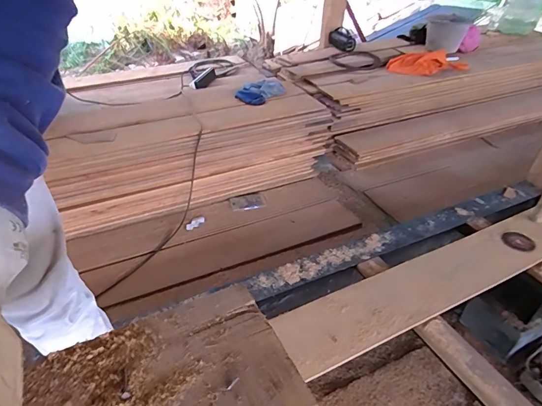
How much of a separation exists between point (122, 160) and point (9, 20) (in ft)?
4.17

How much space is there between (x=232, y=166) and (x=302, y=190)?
1.144 feet

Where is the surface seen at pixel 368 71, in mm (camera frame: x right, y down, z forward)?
(586, -796, 2299)

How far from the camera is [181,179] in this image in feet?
5.11

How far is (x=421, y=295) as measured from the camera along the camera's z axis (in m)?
1.14

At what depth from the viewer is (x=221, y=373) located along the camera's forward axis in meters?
0.29

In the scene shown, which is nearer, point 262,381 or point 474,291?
point 262,381

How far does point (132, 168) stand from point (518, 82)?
2332 millimetres

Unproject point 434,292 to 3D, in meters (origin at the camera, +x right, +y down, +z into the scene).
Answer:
(0.486, 0.270, 1.149)

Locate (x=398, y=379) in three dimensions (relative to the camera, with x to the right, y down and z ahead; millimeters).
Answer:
(636, 887, 1917)

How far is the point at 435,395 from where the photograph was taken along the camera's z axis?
1.86 metres

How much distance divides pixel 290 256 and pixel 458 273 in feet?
1.94

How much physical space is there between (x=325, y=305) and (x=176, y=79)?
1749mm

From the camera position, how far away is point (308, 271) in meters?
1.24

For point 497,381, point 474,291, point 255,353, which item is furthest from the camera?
point 474,291

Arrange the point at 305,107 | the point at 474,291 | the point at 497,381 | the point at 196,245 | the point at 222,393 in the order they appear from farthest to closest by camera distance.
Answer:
the point at 305,107 > the point at 196,245 > the point at 474,291 > the point at 497,381 > the point at 222,393

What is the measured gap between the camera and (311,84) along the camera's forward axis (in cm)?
222.0

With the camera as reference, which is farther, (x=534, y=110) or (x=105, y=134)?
(x=534, y=110)

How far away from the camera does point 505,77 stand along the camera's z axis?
2.35 m

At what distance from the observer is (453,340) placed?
3.478 ft

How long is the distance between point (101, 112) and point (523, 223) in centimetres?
189.1

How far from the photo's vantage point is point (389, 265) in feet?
4.19
